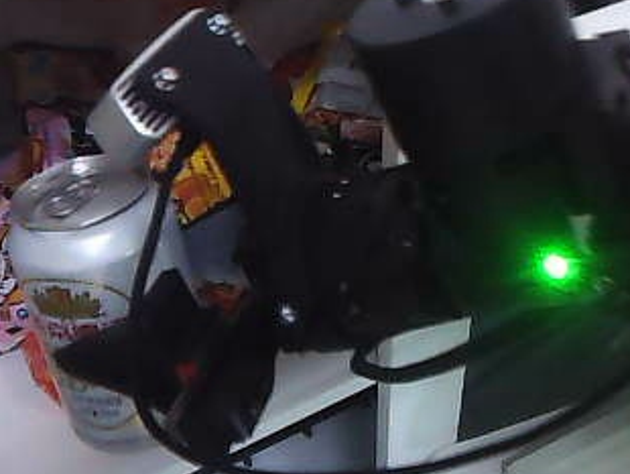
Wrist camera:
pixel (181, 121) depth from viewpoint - 0.304 meters
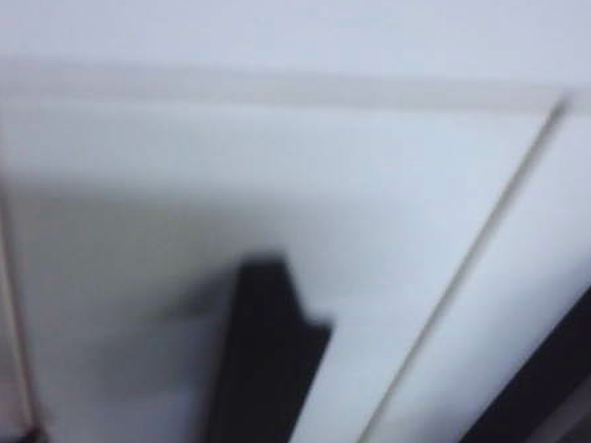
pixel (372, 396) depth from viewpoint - 0.127 meters
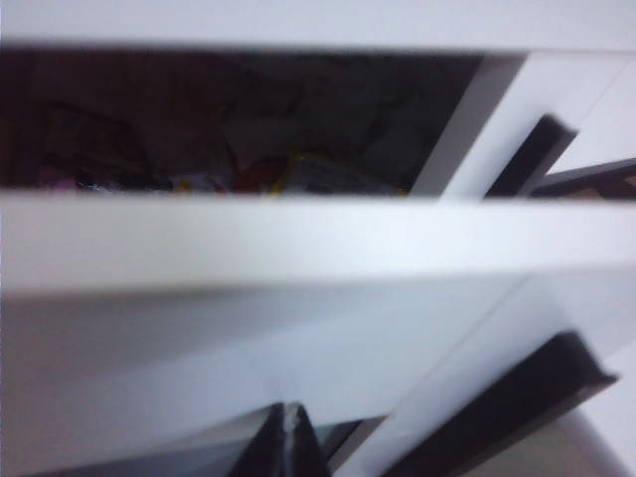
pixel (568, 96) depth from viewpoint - 0.183 meters
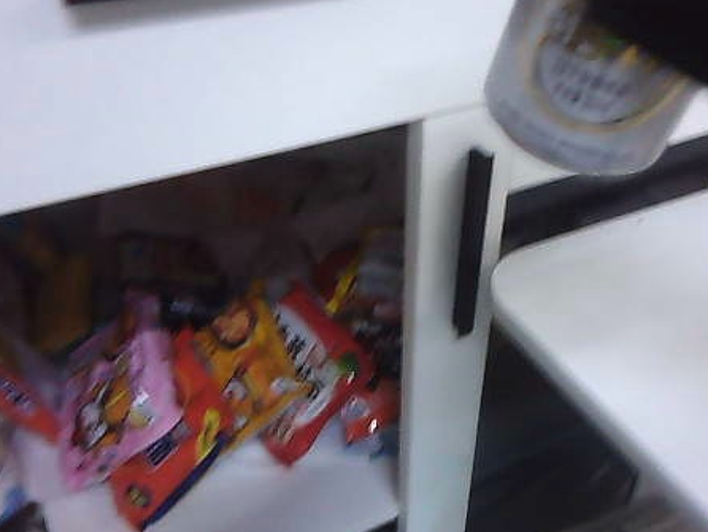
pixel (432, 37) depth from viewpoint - 0.379 meters
